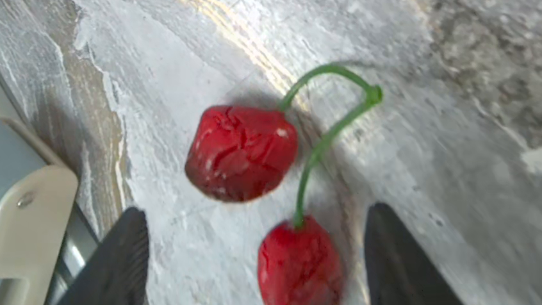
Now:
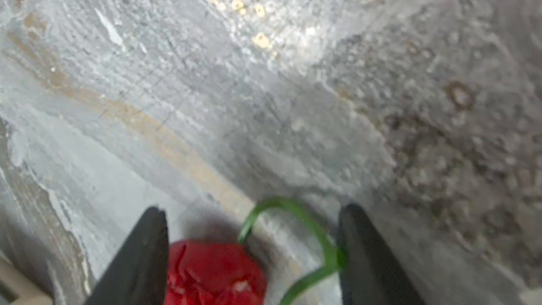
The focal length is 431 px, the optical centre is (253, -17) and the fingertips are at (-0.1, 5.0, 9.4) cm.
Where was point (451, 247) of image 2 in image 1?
[469, 113]
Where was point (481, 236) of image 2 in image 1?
[495, 103]
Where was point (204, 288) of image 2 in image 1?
[250, 128]
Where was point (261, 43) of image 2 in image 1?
out of view
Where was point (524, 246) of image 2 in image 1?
[530, 110]
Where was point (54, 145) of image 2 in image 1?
[121, 28]
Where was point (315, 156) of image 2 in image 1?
[364, 34]
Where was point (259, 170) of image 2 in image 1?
[311, 48]
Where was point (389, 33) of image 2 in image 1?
out of view
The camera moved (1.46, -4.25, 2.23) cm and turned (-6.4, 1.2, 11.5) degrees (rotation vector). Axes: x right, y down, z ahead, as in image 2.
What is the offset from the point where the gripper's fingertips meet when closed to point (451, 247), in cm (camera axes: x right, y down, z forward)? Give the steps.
In image 1: (469, 113)
Lens distortion: small
With the camera's turn undone = (469, 113) rotated by (6.4, -1.2, -11.5) degrees = (470, 18)
Parallax in y = 18 - 247 = -229 px
Pixels from centre = 18 - (-17) = 35 px
Depth = (focal length · move down - pixels from centre · move ahead) / parallax = (431 · (-4.25) - 35 · 2.23) / (-229) = (-1831.75 - 78.05) / (-229) = -1909.8 / (-229) = 8.3 cm
Right of the camera ≈ 3.9 cm
Down from the camera ≈ 4.8 cm
Offset = (right, down, depth) - fingertips = (3.9, 4.8, 8.3) - (-0.1, 5.0, 9.4) = (4.0, -0.2, -1.1) cm
Between the fingers? maybe
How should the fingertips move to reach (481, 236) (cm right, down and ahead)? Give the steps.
In image 1: (495, 103)
Lens distortion: small
With the camera's turn undone = (495, 103) rotated by (6.4, -1.2, -11.5) degrees = (493, 4)
Parallax in y = 4 - 236 = -232 px
Pixels from centre = 4 - (-17) = 21 px
Depth = (focal length · move down - pixels from centre · move ahead) / parallax = (431 · (-4.25) - 21 · 2.23) / (-232) = (-1831.75 - 46.83) / (-232) = -1878.58 / (-232) = 8.1 cm
Right of the camera ≈ 4.3 cm
Down from the camera ≈ 4.5 cm
Offset = (right, down, depth) - fingertips = (4.3, 4.5, 8.1) - (-0.1, 5.0, 9.4) = (4.4, -0.5, -1.3) cm
Between the fingers? maybe
